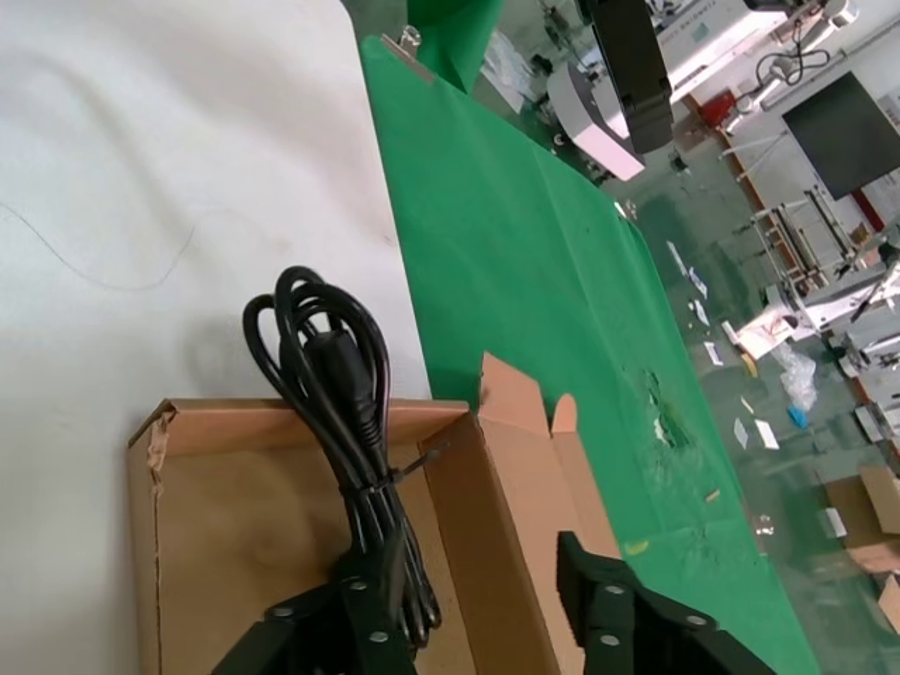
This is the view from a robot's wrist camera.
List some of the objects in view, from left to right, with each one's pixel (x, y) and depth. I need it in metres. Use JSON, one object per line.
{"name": "open brown cardboard box", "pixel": [236, 508], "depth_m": 0.263}
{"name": "clear plastic bag", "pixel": [502, 59], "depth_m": 3.023}
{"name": "green cloth", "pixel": [509, 253], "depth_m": 0.579}
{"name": "red object", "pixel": [713, 111], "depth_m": 5.326}
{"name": "clear plastic bag", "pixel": [798, 377], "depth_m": 4.474}
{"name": "black monitor", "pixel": [844, 134], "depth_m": 4.891}
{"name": "open brown cardboard box", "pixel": [868, 504], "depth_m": 3.589}
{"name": "red object", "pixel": [873, 218], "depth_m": 5.537}

